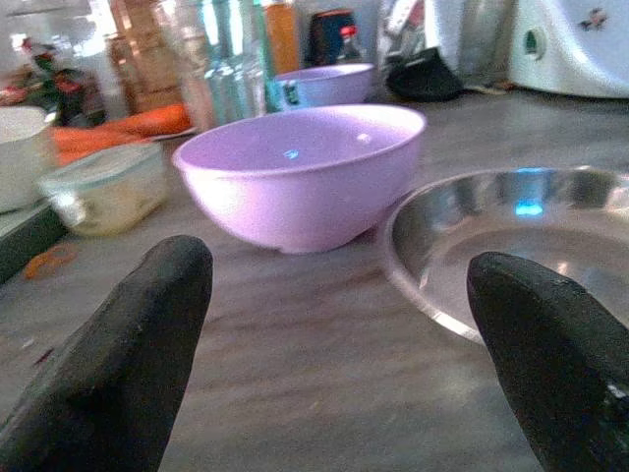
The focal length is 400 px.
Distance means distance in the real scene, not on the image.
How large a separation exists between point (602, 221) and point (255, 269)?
0.184 metres

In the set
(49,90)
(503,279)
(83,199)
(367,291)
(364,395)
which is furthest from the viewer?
(49,90)

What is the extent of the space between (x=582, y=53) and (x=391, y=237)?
1.193ft

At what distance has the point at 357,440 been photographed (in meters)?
0.132

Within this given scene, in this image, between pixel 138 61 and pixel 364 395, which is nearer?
pixel 364 395

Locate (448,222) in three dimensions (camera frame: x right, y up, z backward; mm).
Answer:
(70, 6, -213)

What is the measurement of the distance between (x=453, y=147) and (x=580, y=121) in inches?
6.13

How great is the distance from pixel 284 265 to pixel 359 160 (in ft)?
0.269

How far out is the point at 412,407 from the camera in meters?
0.139

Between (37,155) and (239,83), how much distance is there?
0.169 meters

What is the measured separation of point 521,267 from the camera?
0.277ft

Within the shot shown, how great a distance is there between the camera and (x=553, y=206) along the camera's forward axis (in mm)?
211

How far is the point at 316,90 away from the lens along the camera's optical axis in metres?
0.483

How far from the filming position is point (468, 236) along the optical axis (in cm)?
21.2

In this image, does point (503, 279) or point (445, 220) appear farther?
point (445, 220)

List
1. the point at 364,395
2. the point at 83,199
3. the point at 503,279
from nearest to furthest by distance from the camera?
1. the point at 503,279
2. the point at 364,395
3. the point at 83,199

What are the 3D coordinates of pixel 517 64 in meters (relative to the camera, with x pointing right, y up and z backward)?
(0.286, 0.241, -0.566)

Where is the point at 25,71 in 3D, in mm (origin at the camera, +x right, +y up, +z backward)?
(-403, 224, -551)

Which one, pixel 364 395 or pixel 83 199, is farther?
pixel 83 199

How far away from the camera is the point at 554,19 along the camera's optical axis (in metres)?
0.417

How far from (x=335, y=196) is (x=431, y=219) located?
0.060 m

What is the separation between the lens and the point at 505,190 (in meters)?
0.217

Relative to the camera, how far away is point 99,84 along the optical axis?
1.987 feet
